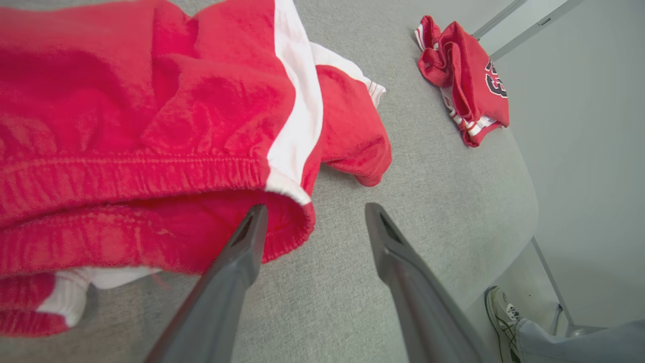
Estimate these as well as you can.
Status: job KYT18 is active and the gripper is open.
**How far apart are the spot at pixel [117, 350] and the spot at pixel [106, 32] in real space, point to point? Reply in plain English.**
Measured point to point, the spot at pixel [117, 350] and the spot at pixel [106, 32] are 129 mm apart.

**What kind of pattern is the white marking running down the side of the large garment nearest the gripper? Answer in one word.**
Stripe

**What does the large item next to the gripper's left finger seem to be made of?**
It seems to be made of soft fabric.

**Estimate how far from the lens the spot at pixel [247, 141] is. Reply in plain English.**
The camera is separated from the spot at pixel [247, 141] by 101 mm.

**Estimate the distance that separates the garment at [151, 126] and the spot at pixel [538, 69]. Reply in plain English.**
A string stretched from the garment at [151, 126] to the spot at pixel [538, 69] would measure 1249 mm.

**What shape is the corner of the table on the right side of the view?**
The corner of the table is rounded.

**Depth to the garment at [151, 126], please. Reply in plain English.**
Measured from the camera, the garment at [151, 126] is 82 mm away.

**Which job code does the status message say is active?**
The active job code is KYT18.

